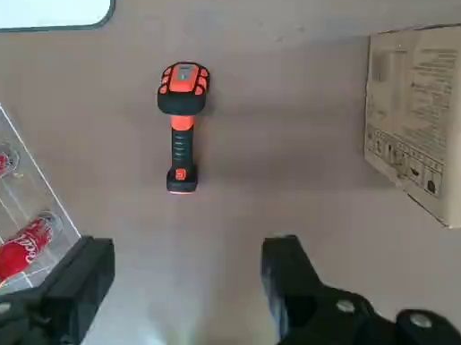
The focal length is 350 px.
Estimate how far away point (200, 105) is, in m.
0.48
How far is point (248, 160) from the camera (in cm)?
58.6
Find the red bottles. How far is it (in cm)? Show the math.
Location: (20, 253)
Opposite edges: (1, 245), (25, 269)
Size in the image = √((25 − 1)² + (269 − 245)²) = 34 px
True size ≈ 5.0 cm
Depth = focal length × true size / size in the image = 350 × 5.0 / 34 = 51.5 cm
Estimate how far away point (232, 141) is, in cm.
57.9
